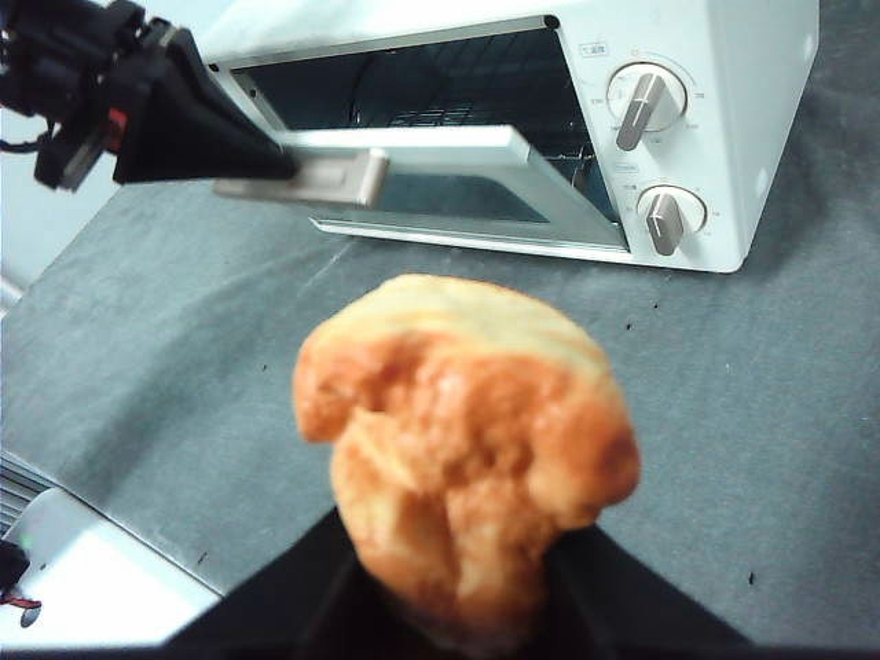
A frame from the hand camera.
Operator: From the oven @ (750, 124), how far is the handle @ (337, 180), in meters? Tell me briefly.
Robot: As the crow flies, the oven @ (750, 124) to the handle @ (337, 180) is 0.223 m.
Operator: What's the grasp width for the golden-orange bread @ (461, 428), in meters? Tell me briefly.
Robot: Measured across, the golden-orange bread @ (461, 428) comes to 0.042 m.
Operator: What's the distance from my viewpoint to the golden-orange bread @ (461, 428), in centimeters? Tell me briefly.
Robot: Measured from the camera, the golden-orange bread @ (461, 428) is 7.7 cm away.
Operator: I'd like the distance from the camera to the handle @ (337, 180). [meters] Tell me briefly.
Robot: Seen from the camera, the handle @ (337, 180) lies at a depth of 0.365 m.
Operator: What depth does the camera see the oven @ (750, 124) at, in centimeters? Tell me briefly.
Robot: From the lens, the oven @ (750, 124) is about 31.2 cm away.
